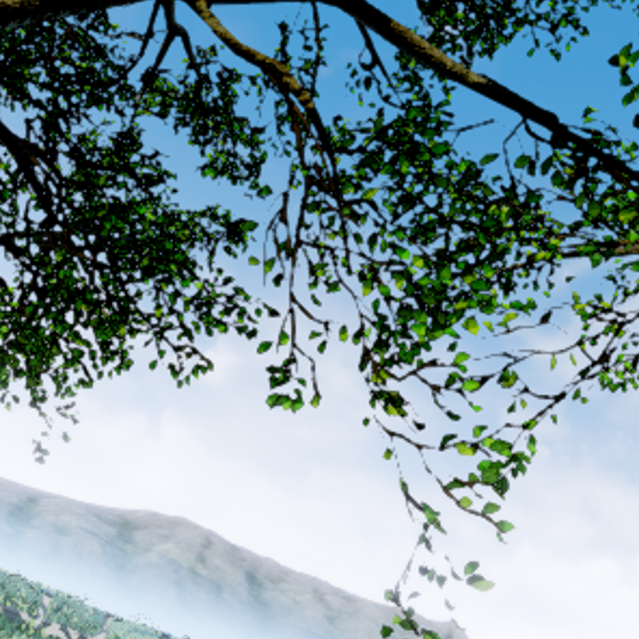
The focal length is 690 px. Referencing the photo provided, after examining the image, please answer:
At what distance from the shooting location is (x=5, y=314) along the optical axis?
12.1 m

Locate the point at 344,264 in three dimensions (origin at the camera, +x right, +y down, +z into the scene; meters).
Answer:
(0.40, -1.15, 16.68)

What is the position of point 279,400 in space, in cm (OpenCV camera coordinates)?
(-69, 130, 1058)

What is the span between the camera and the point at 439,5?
19.6 meters

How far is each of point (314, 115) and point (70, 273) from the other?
20.5ft

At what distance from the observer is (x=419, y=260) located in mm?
10236

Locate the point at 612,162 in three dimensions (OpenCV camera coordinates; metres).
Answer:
(2.96, -1.55, 8.24)

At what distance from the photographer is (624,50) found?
8.33m

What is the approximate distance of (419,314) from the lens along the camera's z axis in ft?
30.2

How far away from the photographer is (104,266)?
12.5 meters

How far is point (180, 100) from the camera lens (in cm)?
2677

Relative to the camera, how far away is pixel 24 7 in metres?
8.58

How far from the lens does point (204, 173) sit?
1788 cm
